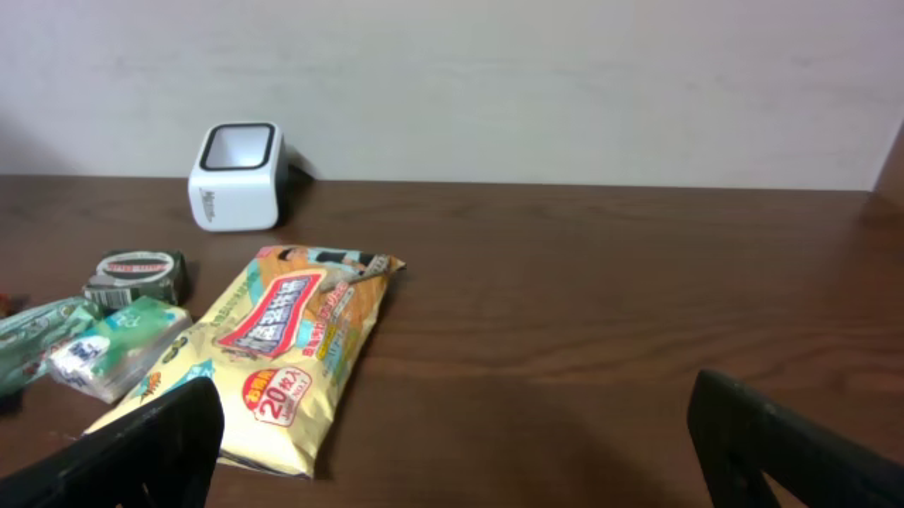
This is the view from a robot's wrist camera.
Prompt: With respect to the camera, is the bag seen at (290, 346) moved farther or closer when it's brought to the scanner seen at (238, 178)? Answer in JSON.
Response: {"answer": "farther"}

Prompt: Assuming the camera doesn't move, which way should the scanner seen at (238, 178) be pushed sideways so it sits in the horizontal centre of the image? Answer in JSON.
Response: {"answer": "right"}

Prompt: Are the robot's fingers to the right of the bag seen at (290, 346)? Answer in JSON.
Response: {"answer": true}

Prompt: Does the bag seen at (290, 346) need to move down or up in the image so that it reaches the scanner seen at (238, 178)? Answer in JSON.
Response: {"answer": "up"}

